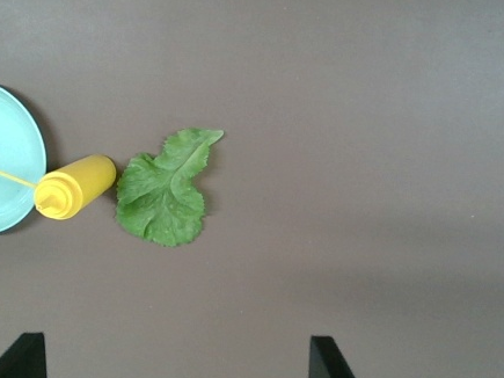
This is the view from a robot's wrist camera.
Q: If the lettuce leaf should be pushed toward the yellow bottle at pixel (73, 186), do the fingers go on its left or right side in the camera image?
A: Right
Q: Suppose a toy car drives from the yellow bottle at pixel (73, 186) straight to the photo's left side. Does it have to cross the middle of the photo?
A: No
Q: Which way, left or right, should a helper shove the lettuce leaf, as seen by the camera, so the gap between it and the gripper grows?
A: Left
